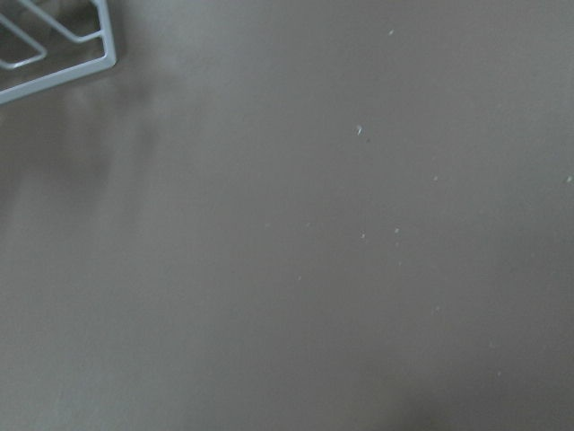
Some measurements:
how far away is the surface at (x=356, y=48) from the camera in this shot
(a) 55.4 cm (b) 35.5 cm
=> (b) 35.5 cm
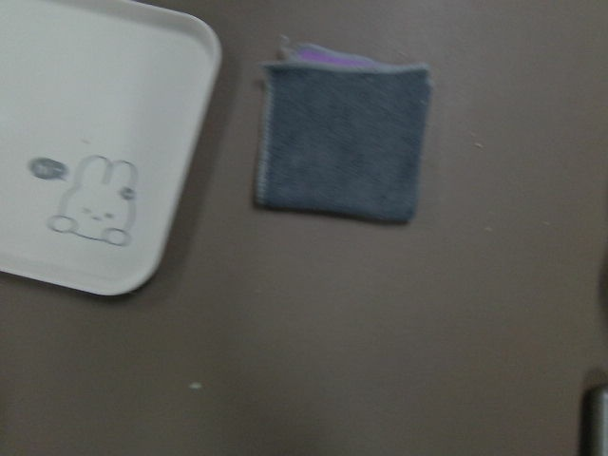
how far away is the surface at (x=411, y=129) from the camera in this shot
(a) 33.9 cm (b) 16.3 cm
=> (a) 33.9 cm
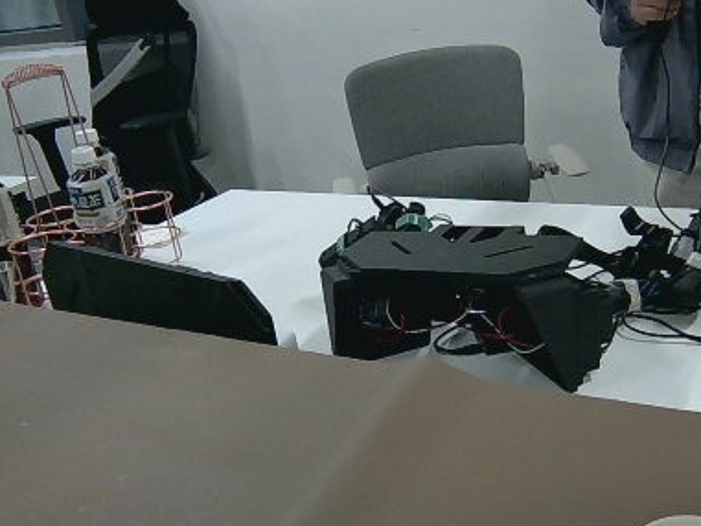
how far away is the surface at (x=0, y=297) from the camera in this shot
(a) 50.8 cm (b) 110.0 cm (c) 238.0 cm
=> (b) 110.0 cm
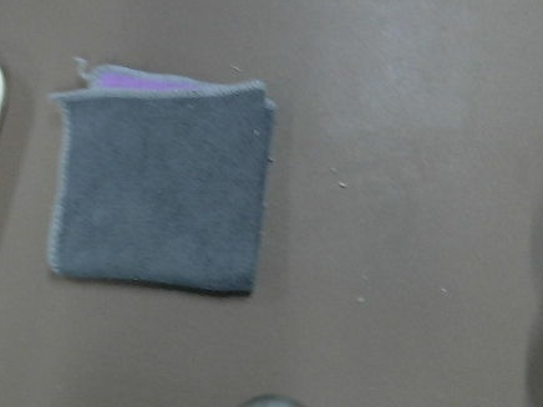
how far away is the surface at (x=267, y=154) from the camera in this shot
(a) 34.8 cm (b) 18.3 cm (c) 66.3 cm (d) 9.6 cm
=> (a) 34.8 cm
